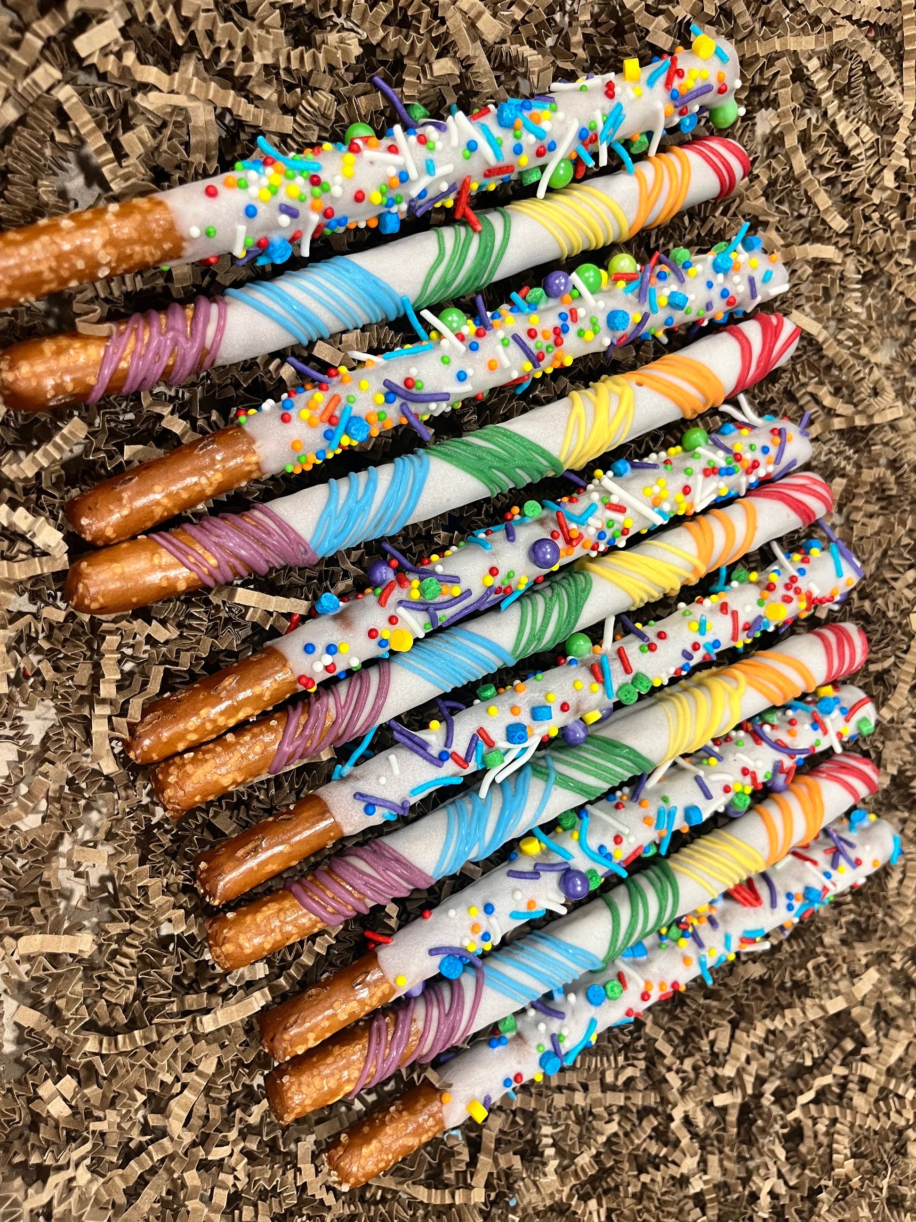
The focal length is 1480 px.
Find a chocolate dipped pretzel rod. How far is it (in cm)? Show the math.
Pixel: (432, 473)
Opposite edges: (72, 602), (799, 333)
Span in pixels = √((799 - 72)² + (602 - 333)²) = 775 px
Physical span ≈ 19.4 cm
Depth = focal length · physical span / span in pixels = 1480 · 19.4 / 775 = 37.0 cm
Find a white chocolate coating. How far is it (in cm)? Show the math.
Pixel: (450, 159)
Opposite edges: (181, 232), (738, 76)
Span in pixels = √((738 - 181)² + (232 - 76)²) = 578 px
Physical span ≈ 14.1 cm
Depth = focal length · physical span / span in pixels = 1480 · 14.1 / 578 = 36.1 cm
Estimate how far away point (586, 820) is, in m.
0.398
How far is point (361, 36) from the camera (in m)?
0.363
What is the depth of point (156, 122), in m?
0.349
